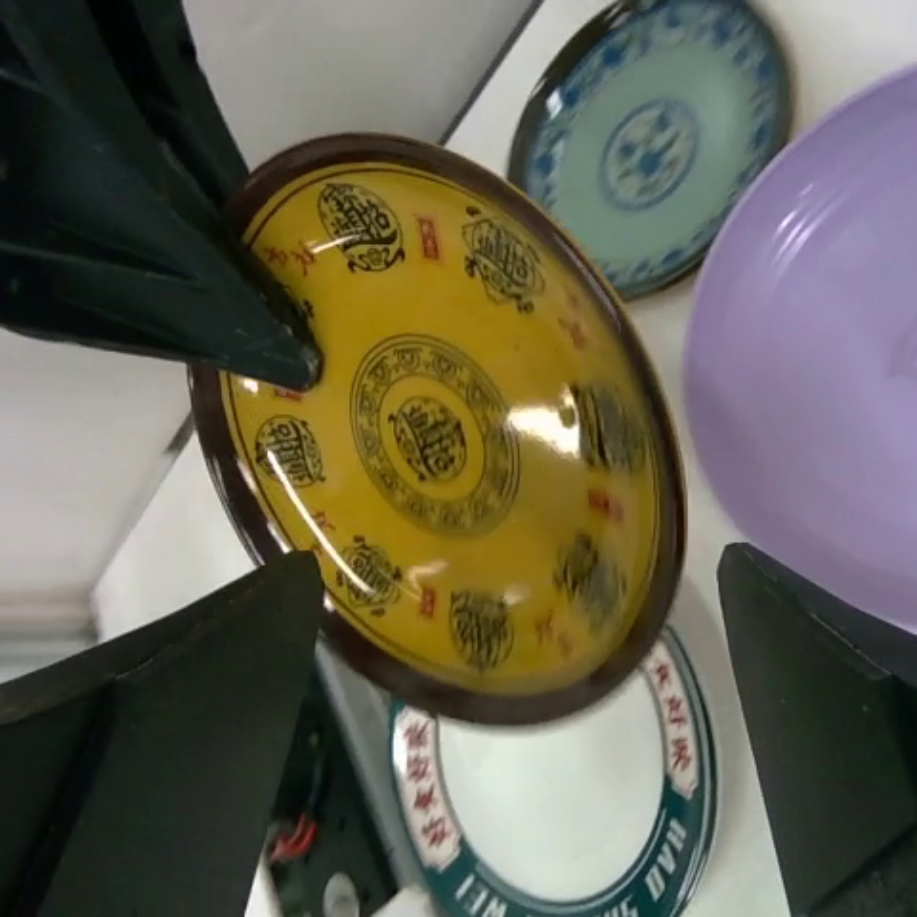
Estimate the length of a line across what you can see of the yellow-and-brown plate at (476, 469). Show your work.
Physical span ≈ 14.3 cm
Opposite edges: (239, 196), (638, 661)
Span in pixels = √((638 - 239)² + (661 - 196)²) = 613 px
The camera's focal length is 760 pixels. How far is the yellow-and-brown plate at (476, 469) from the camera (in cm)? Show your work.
Depth = focal length × physical span / span in pixels = 760 × 14.3 / 613 = 17.7 cm
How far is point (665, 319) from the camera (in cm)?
34.4
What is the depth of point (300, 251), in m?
0.181
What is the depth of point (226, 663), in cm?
10.5
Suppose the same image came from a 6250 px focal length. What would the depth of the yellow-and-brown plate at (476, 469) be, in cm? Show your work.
Depth = focal length × physical span / span in pixels = 6250 × 14.3 / 613 = 145.8 cm
